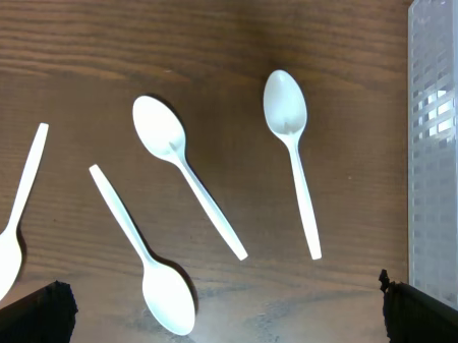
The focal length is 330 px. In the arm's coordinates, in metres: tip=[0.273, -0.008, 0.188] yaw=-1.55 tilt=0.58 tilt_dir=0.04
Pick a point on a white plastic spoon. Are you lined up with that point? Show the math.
White plastic spoon: at (285, 106)
Spot straight below the gripper: (226, 249)
Gap right in the picture ≈ 0.052 m
Gap up in the picture ≈ 0.127 m
Picture right, in the arm's axes = (cos(yaw), sin(yaw)) = (cos(-1.55), sin(-1.55)) = (0.021, -1.000)
Picture up, in the arm's axes = (-sin(yaw), cos(yaw)) = (1.000, 0.021)
Move = gap right * picture right + gap up * picture up = 0.052 * (0.021, -1.000) + 0.127 * (1.000, 0.021) = (0.128, -0.049) m
Goal = tip + move = (0.273, -0.008) + (0.128, -0.049) = (0.401, -0.057) m
Length of the move = sqrt(0.128^2 + (-0.049)^2) = 0.137 m
Lined up (within 0.02 m)? 0.137 >= 0.02, so no
